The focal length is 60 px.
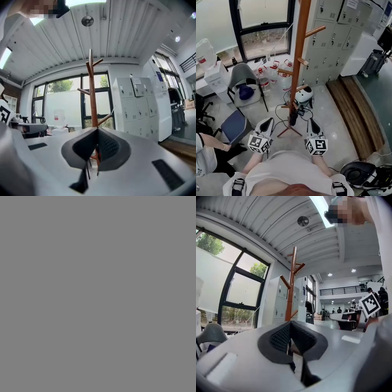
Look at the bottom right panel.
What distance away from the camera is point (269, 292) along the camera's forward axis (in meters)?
1.295

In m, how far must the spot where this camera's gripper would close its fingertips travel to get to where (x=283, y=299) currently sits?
1.185

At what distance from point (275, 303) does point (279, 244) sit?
5.663 ft

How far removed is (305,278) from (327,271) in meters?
1.789

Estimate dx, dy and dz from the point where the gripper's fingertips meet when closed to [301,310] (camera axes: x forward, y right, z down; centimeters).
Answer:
(177.0, 23.3, 50.4)

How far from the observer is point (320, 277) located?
22.464 feet

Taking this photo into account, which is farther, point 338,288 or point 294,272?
point 338,288

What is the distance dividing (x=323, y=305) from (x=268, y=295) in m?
7.510

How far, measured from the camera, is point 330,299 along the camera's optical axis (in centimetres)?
648.0

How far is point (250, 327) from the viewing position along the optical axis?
1253mm

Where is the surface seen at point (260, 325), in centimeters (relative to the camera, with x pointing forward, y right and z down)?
(122.8, -85.0, 79.5)

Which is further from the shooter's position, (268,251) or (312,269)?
(312,269)

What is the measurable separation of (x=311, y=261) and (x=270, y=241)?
5.225 ft

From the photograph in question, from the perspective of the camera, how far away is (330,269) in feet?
6.120

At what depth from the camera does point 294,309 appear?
1.607m

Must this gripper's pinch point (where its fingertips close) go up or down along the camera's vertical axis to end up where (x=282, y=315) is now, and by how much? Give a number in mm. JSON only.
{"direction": "down", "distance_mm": 437}

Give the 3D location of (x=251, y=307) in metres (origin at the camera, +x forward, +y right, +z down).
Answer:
(1.310, -1.112, 0.356)

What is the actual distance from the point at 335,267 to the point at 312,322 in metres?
2.524

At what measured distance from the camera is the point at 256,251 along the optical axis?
1.253 metres

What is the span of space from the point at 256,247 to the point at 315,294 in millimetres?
6872

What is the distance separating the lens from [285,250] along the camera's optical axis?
1613mm

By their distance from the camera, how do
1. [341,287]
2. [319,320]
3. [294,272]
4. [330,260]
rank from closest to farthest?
[294,272] → [330,260] → [319,320] → [341,287]

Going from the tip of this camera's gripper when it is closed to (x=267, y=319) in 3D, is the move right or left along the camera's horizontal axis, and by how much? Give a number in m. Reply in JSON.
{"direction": "left", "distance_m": 0.575}

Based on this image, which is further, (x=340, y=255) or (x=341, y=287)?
(x=341, y=287)

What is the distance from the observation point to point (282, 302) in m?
1.231

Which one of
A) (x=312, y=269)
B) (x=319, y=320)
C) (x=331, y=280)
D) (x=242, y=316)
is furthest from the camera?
(x=331, y=280)

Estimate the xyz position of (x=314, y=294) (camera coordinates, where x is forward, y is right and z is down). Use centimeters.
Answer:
(628.5, 229.3, 6.6)
